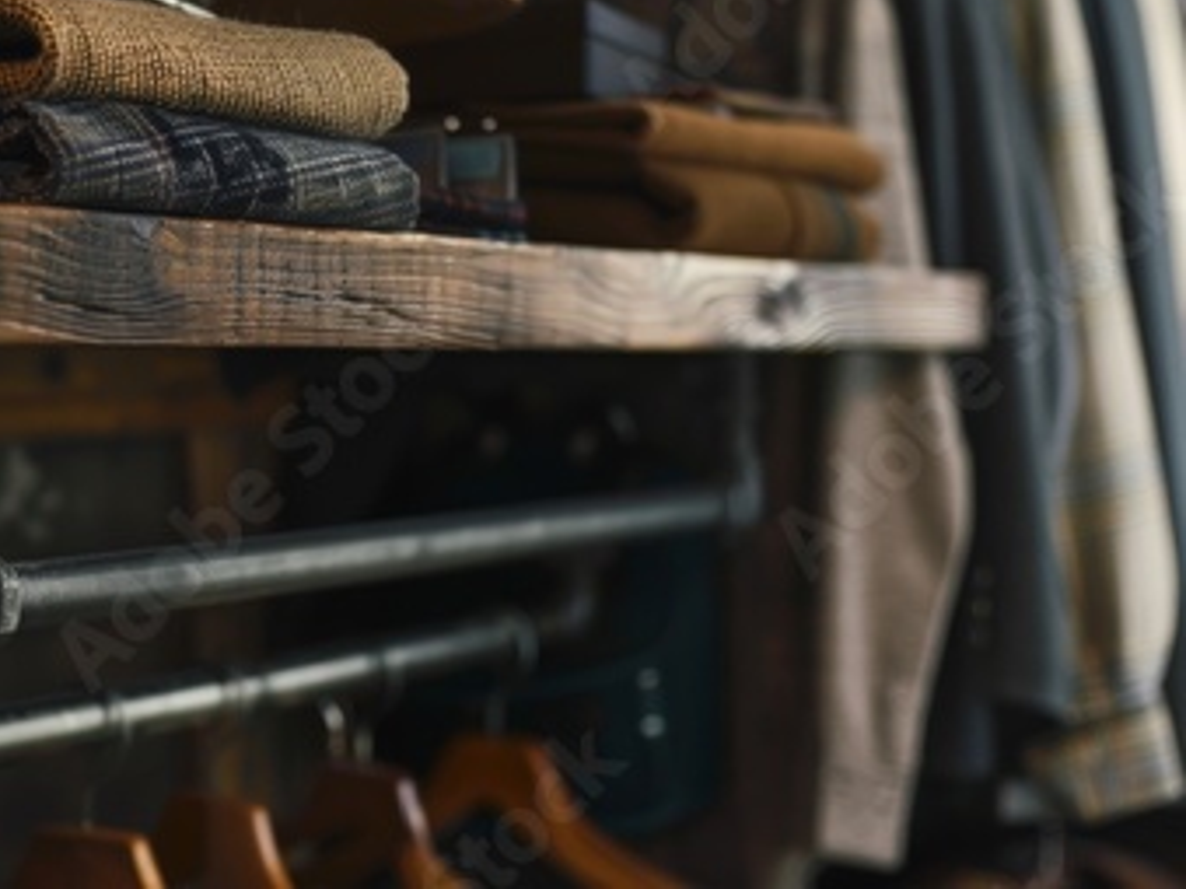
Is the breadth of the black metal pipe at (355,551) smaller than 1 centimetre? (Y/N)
N
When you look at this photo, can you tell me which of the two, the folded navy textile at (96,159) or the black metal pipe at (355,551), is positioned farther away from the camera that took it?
the black metal pipe
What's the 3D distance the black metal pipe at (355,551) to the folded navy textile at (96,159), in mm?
511 millimetres
